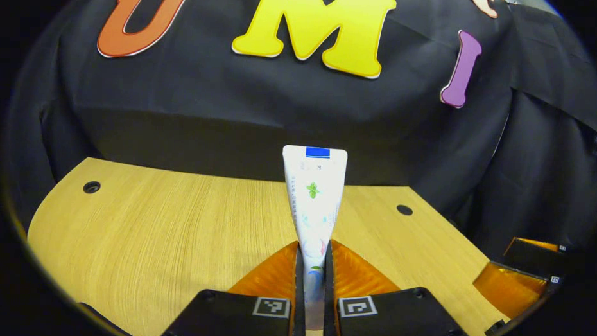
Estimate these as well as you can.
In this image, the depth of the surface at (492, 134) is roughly 43.5 cm.
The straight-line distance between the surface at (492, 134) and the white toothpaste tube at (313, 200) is 70.4 cm.
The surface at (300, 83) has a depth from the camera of 40.9 cm.
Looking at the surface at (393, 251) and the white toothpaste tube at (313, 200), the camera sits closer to the white toothpaste tube at (313, 200).
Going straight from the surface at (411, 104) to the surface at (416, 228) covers 37.0 cm.
